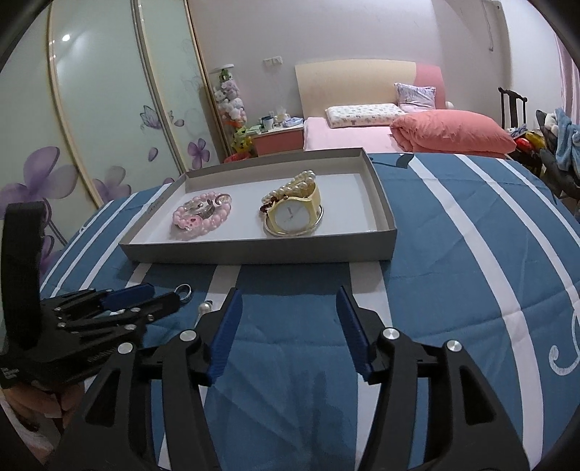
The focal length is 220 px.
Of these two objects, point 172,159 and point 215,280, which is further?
point 172,159

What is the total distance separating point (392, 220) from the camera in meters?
0.18

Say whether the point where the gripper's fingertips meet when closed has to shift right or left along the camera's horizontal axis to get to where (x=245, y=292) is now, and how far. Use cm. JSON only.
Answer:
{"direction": "left", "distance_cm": 4.0}

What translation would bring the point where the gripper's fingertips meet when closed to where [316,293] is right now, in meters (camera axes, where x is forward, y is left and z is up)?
(0.049, -0.021, -0.011)

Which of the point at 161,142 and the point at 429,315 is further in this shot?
the point at 161,142

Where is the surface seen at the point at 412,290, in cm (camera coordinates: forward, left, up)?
(15.8, -10.0, -4.5)

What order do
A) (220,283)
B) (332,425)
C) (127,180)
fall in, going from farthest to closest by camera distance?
(127,180) → (220,283) → (332,425)

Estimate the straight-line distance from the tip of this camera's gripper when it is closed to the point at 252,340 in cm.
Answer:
5.8

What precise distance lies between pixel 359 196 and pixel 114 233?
445mm

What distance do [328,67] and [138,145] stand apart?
1.70m

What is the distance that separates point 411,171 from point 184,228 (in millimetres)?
347

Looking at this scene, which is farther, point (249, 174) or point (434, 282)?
point (249, 174)

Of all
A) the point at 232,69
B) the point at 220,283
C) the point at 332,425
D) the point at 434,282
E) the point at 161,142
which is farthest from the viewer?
the point at 232,69

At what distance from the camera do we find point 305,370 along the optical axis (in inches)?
5.11

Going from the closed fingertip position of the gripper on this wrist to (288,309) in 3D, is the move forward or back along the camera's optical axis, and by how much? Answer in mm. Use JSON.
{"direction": "forward", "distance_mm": 42}

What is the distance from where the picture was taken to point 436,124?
2.761ft

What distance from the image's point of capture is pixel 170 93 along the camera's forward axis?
127.8cm

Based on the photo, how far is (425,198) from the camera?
24.8 cm

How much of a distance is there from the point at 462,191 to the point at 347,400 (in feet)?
0.99

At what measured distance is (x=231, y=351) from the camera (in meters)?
0.15

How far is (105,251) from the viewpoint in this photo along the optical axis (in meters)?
0.30

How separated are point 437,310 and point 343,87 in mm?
2143

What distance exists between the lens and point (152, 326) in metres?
0.17

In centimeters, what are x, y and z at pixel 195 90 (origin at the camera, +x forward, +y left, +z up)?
(161.2, 86.9, 133.9)

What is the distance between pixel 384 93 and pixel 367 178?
2015 mm

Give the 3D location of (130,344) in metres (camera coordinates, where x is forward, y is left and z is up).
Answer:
(0.063, 0.062, -0.043)

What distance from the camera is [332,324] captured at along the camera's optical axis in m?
0.15
